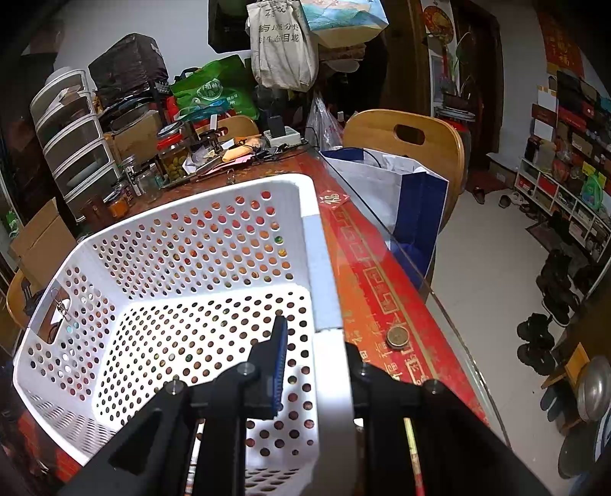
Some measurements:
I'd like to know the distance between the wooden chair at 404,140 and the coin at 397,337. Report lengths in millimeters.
601 mm.
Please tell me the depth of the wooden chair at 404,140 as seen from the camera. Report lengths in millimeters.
570 mm.
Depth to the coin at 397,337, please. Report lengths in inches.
7.7 in.
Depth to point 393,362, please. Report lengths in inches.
7.3 in.
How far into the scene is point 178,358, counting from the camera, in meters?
0.202 m.
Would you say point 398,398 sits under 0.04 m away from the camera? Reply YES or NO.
NO.
